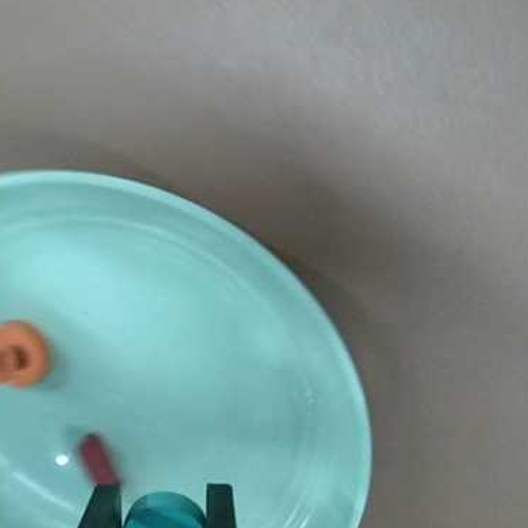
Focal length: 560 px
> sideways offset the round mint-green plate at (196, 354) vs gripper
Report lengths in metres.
right by 0.010
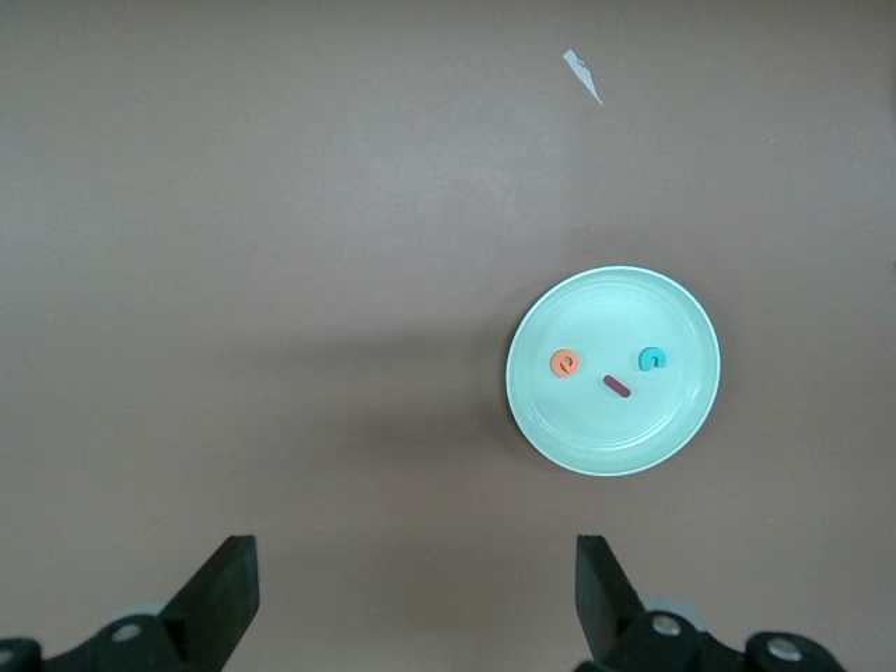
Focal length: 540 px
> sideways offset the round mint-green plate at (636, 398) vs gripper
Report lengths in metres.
right by 0.185
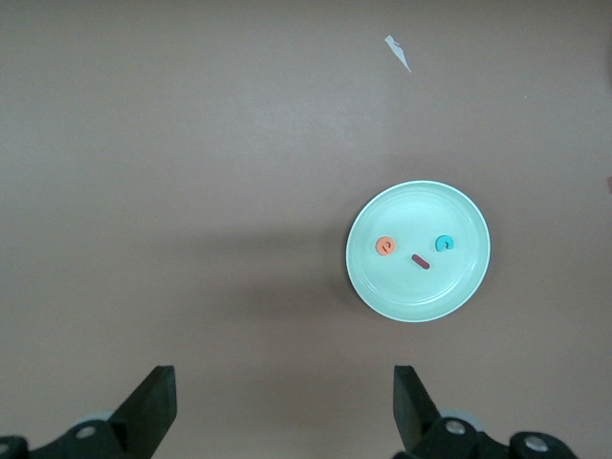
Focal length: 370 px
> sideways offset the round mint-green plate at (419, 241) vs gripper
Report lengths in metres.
right by 0.164
